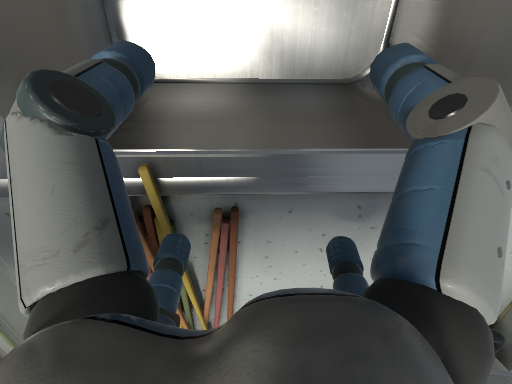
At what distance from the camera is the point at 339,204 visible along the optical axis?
22.5 cm

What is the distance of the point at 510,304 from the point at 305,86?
0.362 metres

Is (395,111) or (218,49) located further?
(218,49)

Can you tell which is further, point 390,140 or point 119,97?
point 390,140

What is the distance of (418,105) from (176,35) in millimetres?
323

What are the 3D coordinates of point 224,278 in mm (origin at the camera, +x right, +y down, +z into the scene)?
(-32, 88, 269)

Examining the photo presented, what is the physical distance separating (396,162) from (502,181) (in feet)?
0.523

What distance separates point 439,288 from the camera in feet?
0.153

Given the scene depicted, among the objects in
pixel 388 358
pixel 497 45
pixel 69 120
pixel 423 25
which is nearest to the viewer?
pixel 388 358

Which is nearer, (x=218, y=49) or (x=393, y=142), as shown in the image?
(x=393, y=142)

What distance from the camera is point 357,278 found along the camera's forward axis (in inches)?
6.08

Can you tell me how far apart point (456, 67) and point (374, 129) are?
0.302 ft

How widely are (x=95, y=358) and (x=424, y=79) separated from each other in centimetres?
10.5

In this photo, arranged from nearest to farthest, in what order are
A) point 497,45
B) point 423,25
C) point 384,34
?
point 497,45 < point 423,25 < point 384,34

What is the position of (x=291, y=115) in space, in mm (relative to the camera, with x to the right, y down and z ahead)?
(34, -74, 254)

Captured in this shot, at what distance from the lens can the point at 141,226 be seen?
0.217 metres

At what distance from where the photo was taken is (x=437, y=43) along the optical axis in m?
0.252

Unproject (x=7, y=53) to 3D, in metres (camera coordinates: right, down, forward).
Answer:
(-0.175, -0.098, 0.186)

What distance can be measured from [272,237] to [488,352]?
0.661 ft

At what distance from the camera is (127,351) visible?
0.039 m

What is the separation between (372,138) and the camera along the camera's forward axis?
0.214 meters

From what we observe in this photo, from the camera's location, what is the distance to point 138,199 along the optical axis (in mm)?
214

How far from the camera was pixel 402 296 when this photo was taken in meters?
0.048
